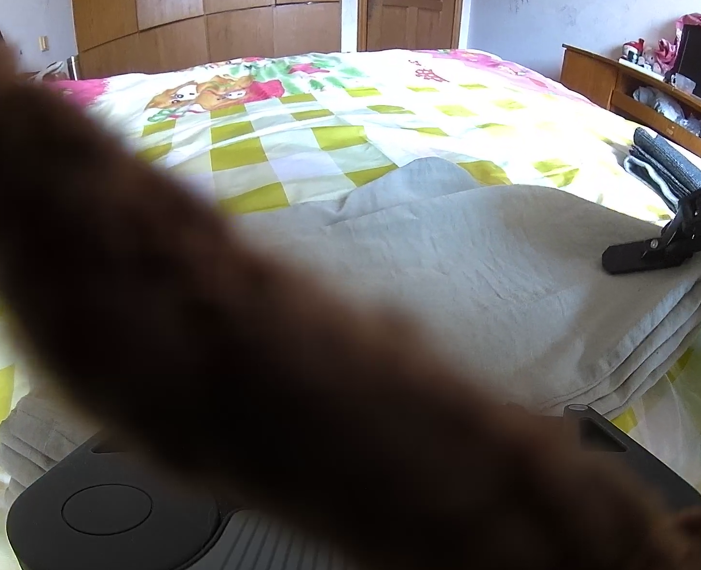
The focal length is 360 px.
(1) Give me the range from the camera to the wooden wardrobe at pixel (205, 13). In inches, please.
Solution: About 62.0 in.
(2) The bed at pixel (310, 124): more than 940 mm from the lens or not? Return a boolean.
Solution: false
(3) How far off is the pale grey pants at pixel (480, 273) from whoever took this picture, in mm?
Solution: Estimated at 180 mm.
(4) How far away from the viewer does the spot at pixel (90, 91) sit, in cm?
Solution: About 78.4 cm from the camera.
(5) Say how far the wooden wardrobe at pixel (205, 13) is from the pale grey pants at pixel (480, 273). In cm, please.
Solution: About 234.4 cm, straight-line.
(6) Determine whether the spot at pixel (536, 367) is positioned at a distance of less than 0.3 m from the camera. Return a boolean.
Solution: true
